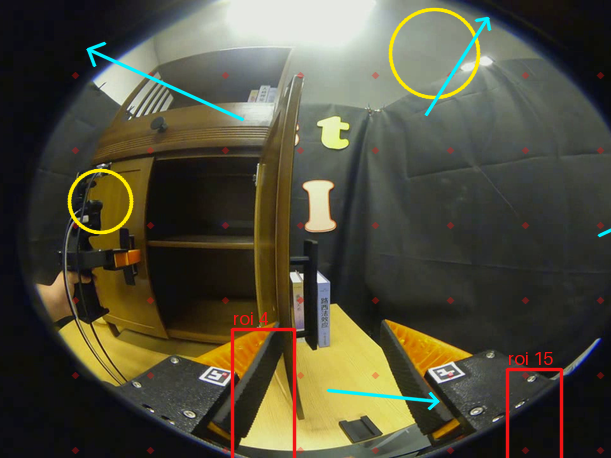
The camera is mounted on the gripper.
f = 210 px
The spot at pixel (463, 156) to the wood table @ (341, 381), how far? 38.5 inches
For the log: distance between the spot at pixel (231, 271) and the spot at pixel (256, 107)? 24.0 inches
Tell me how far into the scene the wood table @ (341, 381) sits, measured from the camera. 14.6 inches
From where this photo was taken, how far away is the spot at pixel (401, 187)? 36.2 inches
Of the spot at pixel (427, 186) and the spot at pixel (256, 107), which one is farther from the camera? the spot at pixel (427, 186)
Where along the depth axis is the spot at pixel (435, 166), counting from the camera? 28.8 inches
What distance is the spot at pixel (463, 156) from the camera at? 23.5 inches
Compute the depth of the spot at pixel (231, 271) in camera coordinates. 27.9 inches
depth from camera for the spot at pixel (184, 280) 27.0 inches
